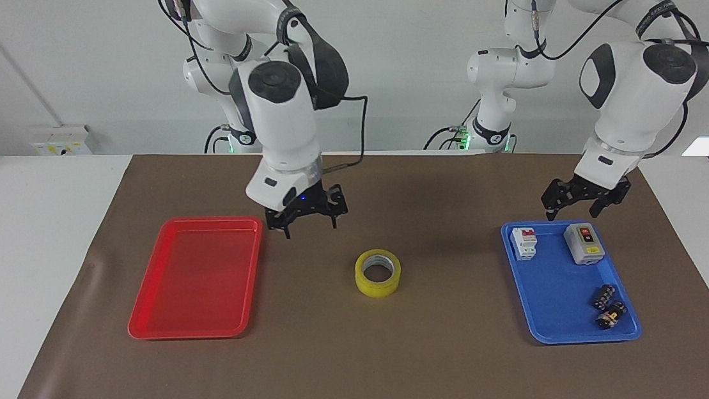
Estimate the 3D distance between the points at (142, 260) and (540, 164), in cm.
117.3
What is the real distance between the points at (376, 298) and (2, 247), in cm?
97.9
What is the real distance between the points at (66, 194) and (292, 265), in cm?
71.0
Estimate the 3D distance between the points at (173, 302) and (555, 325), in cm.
90.7
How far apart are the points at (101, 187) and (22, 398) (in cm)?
58.1
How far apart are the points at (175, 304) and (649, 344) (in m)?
1.108
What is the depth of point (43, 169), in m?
1.180
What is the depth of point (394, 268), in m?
0.958
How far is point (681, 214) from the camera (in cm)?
113.7
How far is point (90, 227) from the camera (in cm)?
105.9
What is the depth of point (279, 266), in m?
1.002
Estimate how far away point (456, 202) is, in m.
1.139
